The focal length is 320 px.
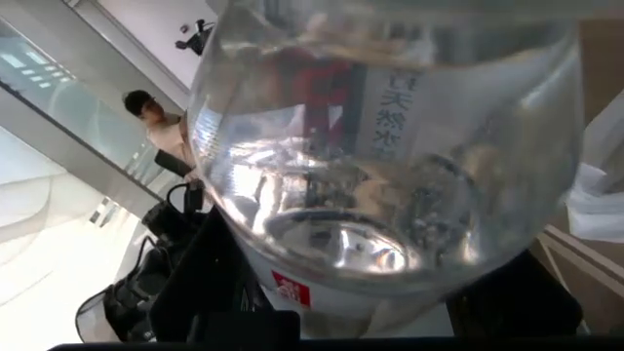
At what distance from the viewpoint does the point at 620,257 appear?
1.328 ft

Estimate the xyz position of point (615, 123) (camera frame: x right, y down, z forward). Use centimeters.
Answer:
(48.2, -7.8, 49.6)

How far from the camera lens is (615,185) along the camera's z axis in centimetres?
42.3

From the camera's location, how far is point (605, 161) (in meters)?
0.467

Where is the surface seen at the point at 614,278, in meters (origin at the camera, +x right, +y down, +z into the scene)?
(0.391, 0.136, 0.403)

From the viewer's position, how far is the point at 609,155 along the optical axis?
47.1 centimetres

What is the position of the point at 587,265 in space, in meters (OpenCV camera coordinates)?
(0.382, 0.128, 0.432)

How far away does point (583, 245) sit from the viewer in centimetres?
44.8

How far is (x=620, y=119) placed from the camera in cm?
49.6

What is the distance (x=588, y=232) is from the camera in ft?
1.327

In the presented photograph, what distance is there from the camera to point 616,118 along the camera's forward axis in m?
0.502

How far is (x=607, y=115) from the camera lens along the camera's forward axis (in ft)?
1.707
